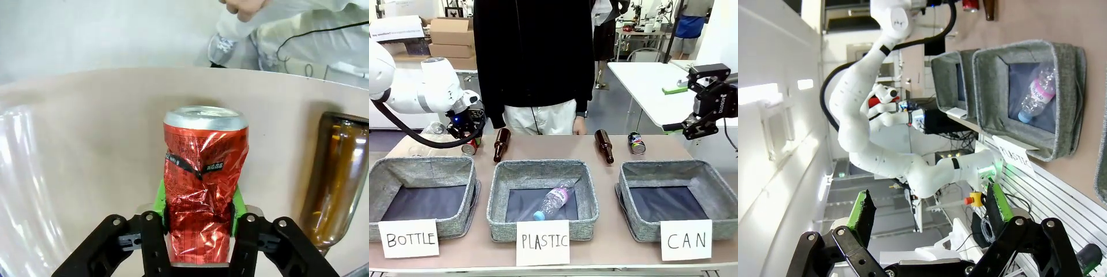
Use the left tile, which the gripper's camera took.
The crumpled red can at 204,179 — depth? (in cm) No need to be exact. 11 cm.
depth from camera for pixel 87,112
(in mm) 147 mm.
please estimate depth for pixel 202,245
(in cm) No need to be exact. 12 cm.
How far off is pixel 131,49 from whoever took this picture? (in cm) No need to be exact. 84 cm.
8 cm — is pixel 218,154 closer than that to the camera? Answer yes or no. No.
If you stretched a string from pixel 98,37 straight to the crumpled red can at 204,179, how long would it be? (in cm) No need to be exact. 95 cm.
